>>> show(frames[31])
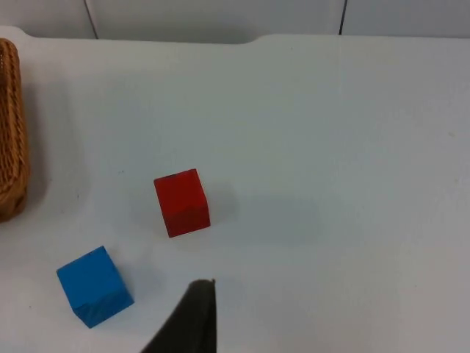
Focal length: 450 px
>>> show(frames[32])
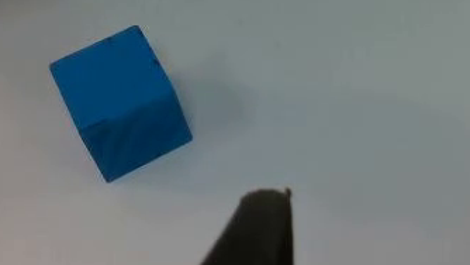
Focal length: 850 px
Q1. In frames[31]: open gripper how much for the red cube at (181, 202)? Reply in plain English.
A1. Around 1.9 inches across.

